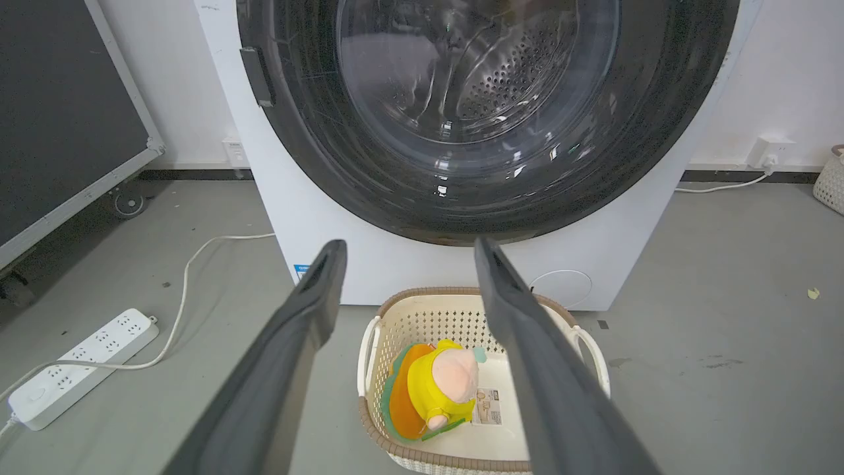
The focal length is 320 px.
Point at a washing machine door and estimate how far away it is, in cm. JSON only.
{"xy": [475, 119], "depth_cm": 43.3}
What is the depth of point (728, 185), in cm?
96.3
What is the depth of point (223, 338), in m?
0.634
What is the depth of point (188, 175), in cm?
113.8
